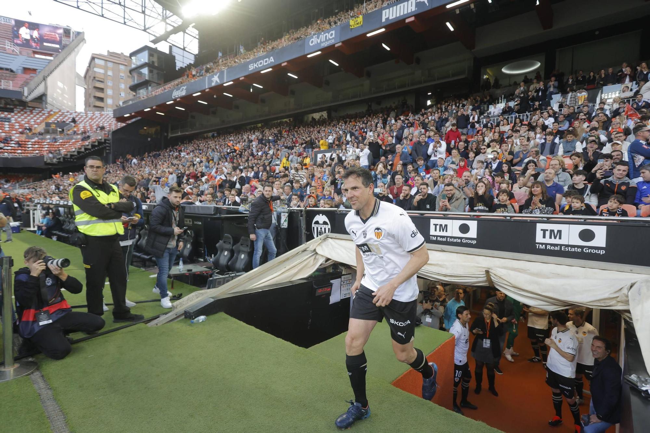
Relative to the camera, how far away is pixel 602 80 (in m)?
11.0

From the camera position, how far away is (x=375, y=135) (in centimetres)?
1294

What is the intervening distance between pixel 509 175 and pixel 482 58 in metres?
13.6

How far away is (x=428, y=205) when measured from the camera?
20.4 ft

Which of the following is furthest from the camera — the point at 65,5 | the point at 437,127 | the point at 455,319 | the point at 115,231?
the point at 65,5

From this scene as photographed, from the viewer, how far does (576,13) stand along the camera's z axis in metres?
14.5

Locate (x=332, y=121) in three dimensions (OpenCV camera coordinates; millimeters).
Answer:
(468, -6077, 21594)

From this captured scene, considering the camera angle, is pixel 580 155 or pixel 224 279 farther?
pixel 580 155

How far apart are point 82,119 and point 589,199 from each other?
165 ft

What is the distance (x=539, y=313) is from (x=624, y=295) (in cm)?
490

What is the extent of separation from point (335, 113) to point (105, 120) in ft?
110

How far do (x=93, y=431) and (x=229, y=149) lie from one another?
811 inches

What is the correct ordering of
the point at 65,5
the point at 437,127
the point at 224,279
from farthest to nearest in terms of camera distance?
the point at 65,5
the point at 437,127
the point at 224,279

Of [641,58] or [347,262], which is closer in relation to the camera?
[347,262]

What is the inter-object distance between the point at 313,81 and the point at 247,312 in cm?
2082

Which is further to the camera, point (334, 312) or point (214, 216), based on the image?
point (214, 216)

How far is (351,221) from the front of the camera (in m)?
2.64

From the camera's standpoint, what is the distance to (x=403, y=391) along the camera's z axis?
8.91 ft

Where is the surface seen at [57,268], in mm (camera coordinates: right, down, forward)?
(-2461, 481, 3102)

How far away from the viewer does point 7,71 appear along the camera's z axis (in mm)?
48188

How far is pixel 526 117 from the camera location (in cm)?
1038

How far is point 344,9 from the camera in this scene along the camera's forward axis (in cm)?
2261

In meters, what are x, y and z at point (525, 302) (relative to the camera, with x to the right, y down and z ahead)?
(2.43, 1.04, 4.09)
